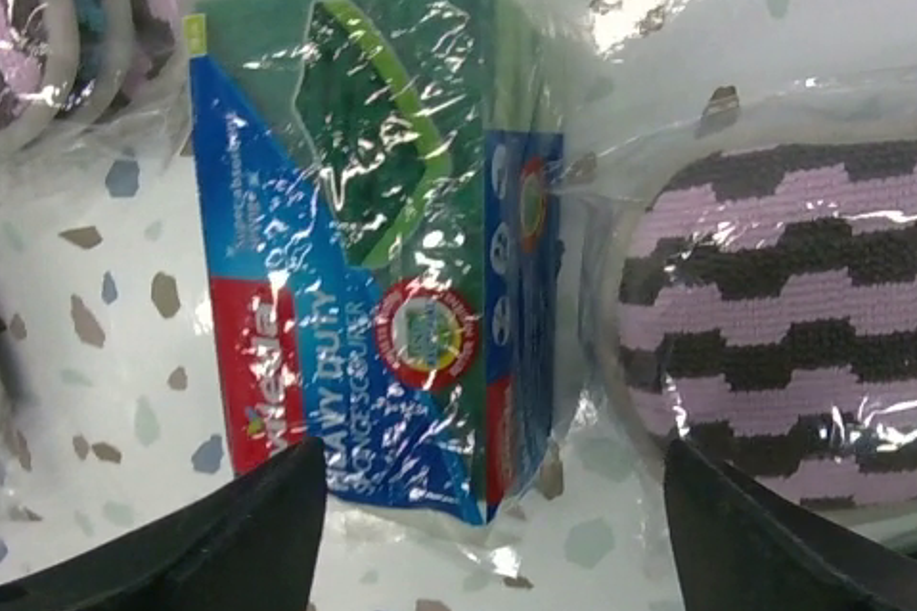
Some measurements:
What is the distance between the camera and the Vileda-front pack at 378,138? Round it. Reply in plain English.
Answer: Somewhere near 16cm.
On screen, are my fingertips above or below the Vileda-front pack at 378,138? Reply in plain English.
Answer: In the 2D image, the fingertips are below the Vileda-front pack at 378,138.
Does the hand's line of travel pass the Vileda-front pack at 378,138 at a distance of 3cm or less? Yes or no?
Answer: No.
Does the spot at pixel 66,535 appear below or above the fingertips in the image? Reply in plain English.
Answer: In the image, the spot at pixel 66,535 is below the fingertips.
